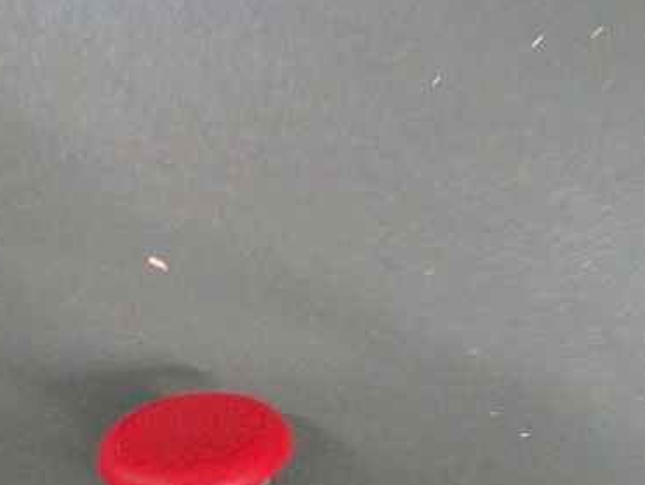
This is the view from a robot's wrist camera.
### Depth reading at pixel 631,371?
That's 177 mm.

### How far away does pixel 477,56 sit from the point where this was shot?
168 mm, roughly.

### Pixel 539,289 is how far from the camera?
Maybe 173 mm.

